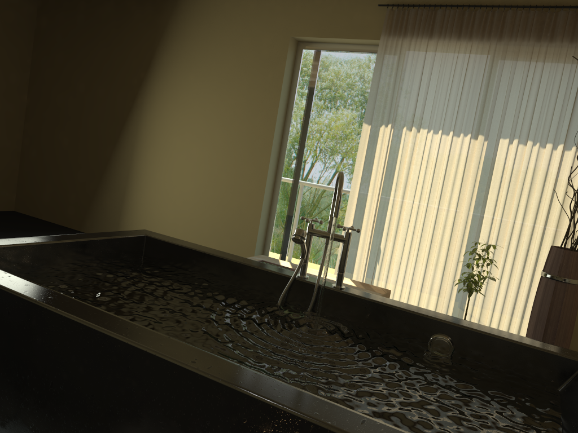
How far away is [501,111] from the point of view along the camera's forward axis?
3.69m

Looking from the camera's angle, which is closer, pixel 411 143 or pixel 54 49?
pixel 411 143

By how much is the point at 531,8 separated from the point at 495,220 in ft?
5.09

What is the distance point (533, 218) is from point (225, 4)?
3.37 meters

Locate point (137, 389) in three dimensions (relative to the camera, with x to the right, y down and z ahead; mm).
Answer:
(-344, 409, 1134)

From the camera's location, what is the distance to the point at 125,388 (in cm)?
115

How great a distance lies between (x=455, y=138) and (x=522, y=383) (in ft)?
8.30

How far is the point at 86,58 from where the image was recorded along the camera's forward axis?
5.73 meters

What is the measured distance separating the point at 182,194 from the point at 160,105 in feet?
3.20

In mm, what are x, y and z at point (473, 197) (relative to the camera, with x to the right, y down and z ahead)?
(1389, -89, 3771)

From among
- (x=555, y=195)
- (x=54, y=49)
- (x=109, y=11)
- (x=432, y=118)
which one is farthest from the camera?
(x=54, y=49)

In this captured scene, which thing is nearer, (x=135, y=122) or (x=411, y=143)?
(x=411, y=143)

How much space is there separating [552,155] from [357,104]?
64.2 inches

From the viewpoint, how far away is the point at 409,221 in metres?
4.00

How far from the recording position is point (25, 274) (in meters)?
1.85

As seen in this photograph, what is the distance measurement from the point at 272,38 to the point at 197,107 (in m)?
1.03

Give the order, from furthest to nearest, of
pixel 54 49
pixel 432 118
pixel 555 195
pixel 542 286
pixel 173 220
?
pixel 54 49
pixel 173 220
pixel 432 118
pixel 555 195
pixel 542 286

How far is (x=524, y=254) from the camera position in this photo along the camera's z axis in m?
3.64

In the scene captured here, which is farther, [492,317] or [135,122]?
[135,122]

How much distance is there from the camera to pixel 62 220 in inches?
234

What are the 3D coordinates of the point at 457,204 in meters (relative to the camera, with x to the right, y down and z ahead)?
(1.29, -0.03, 3.83)

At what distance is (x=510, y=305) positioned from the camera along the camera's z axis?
368cm

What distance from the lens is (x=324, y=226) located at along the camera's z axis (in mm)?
4572
